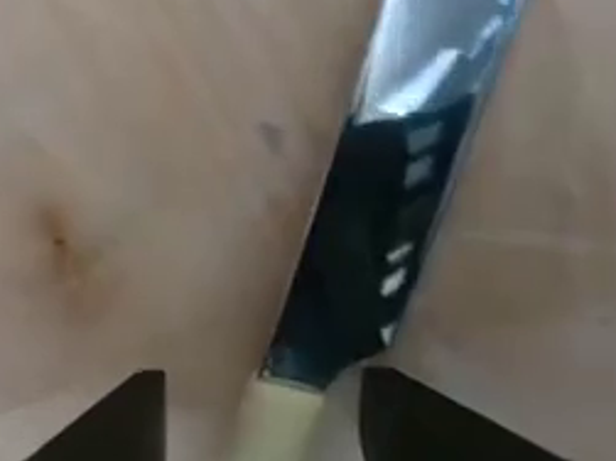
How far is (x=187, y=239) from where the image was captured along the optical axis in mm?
104

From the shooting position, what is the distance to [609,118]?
102 mm

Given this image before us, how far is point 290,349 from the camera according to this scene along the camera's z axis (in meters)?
0.107

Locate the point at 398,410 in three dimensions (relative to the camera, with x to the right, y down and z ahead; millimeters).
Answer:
(10, 21, 93)

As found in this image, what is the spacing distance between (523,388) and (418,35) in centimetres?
4.9

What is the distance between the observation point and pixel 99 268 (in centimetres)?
10.4

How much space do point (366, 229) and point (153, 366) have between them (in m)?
0.035

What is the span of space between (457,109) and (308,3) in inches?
0.86

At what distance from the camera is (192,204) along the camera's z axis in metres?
0.103

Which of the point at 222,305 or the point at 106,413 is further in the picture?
the point at 222,305

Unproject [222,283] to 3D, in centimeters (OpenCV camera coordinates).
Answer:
(-1.2, 0.7, 10.5)

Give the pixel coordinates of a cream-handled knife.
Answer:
[381,239]

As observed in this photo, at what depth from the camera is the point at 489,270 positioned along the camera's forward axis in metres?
0.106

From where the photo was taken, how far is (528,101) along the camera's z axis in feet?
0.331

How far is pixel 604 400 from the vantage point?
11.1cm

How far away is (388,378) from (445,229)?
20 mm

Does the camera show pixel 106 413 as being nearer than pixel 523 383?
Yes
